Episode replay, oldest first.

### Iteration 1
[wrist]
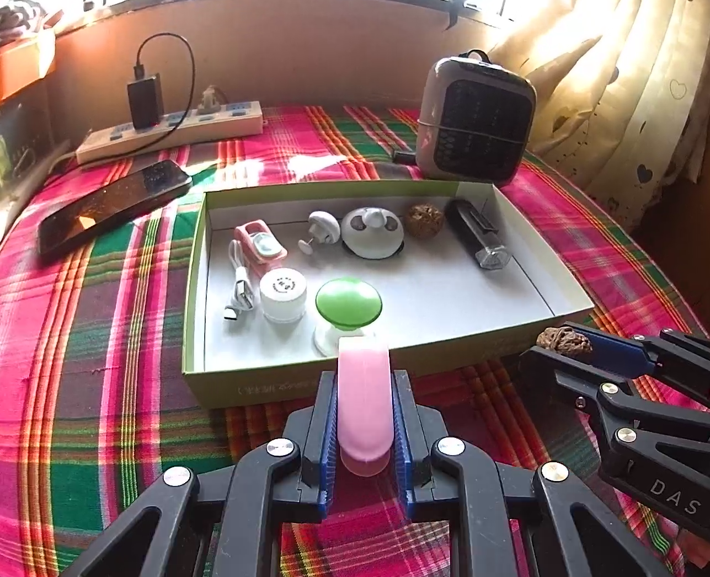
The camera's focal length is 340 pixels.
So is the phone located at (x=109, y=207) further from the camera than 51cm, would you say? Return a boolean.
false
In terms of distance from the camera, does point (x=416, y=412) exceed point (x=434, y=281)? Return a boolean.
false

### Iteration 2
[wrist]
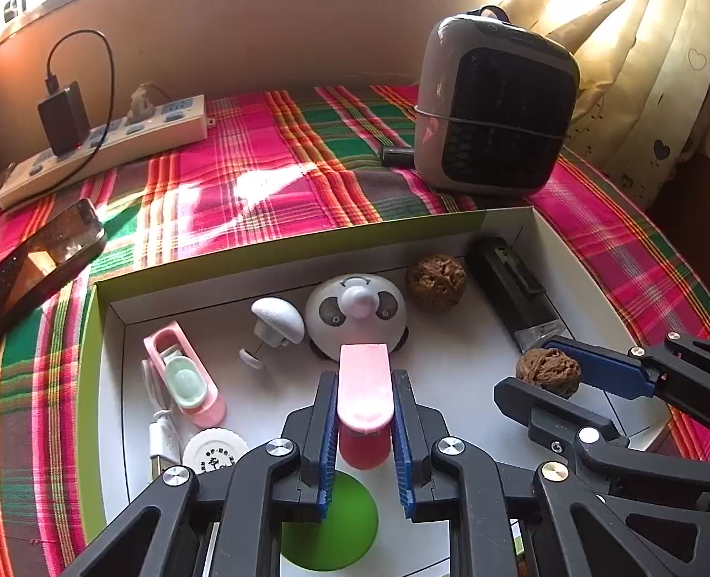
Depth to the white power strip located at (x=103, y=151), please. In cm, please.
approx. 23cm
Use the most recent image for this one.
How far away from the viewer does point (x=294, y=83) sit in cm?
approx. 40cm
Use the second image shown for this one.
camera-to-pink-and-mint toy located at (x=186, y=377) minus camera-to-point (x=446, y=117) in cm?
approx. -8cm
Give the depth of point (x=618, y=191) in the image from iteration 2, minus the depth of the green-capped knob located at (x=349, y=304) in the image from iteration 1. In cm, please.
14cm
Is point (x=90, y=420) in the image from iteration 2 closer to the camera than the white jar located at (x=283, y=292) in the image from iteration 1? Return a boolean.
true
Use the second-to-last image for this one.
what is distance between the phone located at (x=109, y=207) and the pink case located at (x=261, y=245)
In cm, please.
approx. 17cm
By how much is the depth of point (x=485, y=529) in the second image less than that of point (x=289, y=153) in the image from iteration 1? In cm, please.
29cm
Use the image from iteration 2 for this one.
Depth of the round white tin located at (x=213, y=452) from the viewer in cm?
approx. 10cm
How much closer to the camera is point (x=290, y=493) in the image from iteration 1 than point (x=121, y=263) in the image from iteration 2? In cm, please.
11cm
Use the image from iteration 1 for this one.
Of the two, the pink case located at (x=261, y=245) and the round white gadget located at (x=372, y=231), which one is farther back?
the round white gadget
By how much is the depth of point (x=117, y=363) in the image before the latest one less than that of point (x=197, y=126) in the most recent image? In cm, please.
10cm
